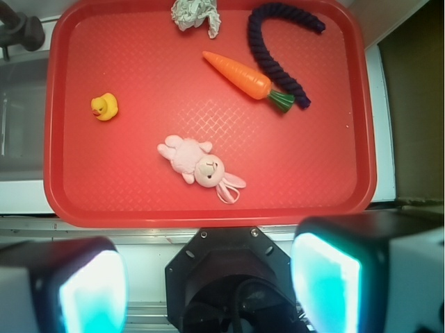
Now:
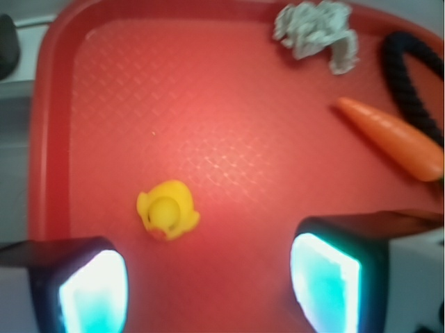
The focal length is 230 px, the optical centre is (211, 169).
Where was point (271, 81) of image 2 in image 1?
[169, 44]
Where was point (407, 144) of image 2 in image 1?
[240, 75]
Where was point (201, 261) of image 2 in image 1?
[122, 135]
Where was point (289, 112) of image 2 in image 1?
[177, 61]
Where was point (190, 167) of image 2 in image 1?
[120, 90]
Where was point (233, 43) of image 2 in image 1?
[150, 24]
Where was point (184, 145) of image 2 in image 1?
[118, 79]
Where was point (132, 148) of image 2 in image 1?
[93, 80]
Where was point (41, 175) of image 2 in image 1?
[51, 91]
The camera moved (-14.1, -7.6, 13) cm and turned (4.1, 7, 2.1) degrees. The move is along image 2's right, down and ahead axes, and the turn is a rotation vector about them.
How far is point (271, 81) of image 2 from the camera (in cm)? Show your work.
In image 1: (169, 44)
Lens distortion: small
Corrected for the turn = (169, 44) rotated by (-4.1, -7, -2.1) degrees = (137, 63)
Parallax in x = 137 − 271 = -134 px
Pixels from centre = 137 − 211 = -74 px
Depth = (focal length × move right − pixels from centre × move ahead) ÷ parallax = (230 × (-14.1) − (-74) × 13) ÷ (-134) = (-3243 − (-962)) ÷ (-134) = -2281 ÷ (-134) = 17.0 cm
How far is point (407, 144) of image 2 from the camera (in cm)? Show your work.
In image 1: (240, 75)
Lens distortion: too large to triangulate
Depth by eye ≈ 15.0 cm
